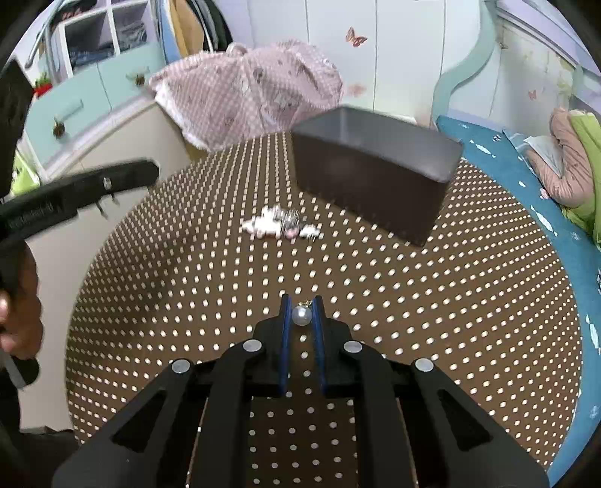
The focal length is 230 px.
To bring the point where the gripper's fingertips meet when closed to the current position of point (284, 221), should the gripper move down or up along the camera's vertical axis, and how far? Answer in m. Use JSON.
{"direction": "up", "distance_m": 0.057}

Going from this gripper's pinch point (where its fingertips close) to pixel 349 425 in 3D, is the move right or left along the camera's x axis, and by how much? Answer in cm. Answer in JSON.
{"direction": "right", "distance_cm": 2.7}

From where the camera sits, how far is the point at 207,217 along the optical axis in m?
0.228

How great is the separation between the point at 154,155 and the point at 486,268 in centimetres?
107.9

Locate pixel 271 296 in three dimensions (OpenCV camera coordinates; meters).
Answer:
(-0.021, 0.037, 0.163)

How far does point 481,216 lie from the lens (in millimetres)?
193

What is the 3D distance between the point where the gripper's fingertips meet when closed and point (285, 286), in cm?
4.0

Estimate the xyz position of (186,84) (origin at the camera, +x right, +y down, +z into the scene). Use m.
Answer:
(-0.447, -0.628, 0.665)

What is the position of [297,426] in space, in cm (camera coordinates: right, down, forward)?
(-0.2, 10.5, 10.4)

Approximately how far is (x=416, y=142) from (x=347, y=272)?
0.126 meters

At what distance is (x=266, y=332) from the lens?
0.083 meters

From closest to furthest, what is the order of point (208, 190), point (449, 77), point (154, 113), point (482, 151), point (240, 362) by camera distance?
point (240, 362)
point (208, 190)
point (154, 113)
point (482, 151)
point (449, 77)

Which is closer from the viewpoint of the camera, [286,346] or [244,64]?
[286,346]

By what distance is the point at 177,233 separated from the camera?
0.715 feet

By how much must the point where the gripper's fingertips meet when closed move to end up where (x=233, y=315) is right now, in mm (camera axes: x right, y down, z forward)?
(-49, 15, 27)

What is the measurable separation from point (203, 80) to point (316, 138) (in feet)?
2.565

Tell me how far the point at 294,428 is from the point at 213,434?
94mm

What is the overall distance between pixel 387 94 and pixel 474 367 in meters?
1.486

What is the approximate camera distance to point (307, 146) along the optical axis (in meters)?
0.190

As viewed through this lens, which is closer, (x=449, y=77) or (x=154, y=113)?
(x=154, y=113)

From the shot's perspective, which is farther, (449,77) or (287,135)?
(449,77)

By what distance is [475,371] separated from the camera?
0.105m

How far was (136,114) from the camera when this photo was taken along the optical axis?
0.631 m

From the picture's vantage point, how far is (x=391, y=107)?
118.5 cm

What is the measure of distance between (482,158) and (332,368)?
1.178m

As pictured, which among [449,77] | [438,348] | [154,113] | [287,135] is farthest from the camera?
[449,77]

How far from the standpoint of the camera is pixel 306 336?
0.466 feet
